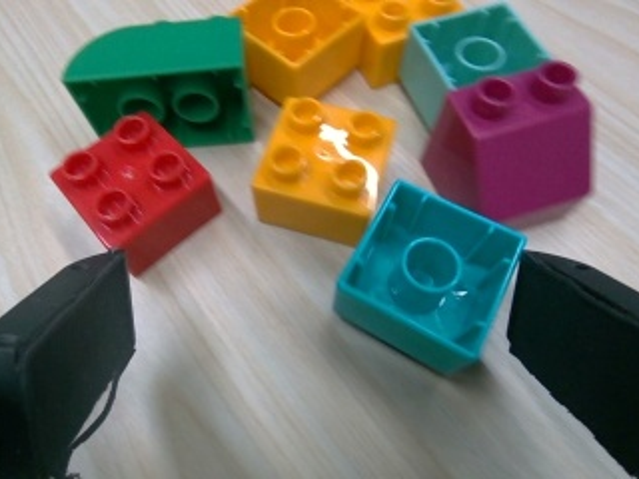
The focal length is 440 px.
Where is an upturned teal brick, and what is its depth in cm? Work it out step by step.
Pixel: (430, 274)
Edges: (396, 347), (460, 205)
Size in pixels = √((460 − 396)² + (347 − 205)²) = 156 px
Real size ≈ 3.7 cm
Distance from the camera = focal length × real size / size in pixels = 440 × 3.7 / 156 = 10.4 cm
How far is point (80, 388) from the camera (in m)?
0.068
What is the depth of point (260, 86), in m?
0.143
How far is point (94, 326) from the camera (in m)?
0.072
